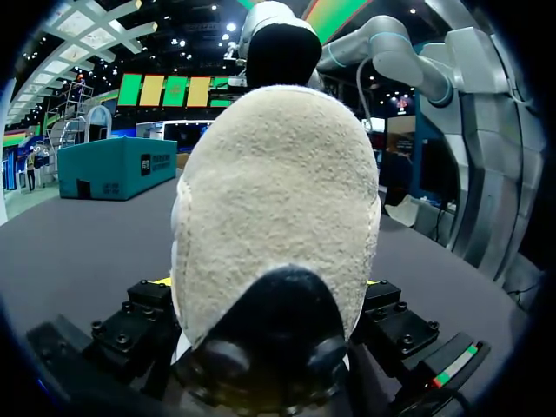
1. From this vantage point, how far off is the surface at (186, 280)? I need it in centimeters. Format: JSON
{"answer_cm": 4.8}
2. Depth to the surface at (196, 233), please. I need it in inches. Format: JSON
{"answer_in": 1.9}
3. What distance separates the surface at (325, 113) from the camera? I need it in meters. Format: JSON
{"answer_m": 0.053}
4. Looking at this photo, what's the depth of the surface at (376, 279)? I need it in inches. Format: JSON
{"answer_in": 6.1}
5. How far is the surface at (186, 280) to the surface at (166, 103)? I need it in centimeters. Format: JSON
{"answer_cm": 525.8}
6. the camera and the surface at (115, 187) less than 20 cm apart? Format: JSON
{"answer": false}
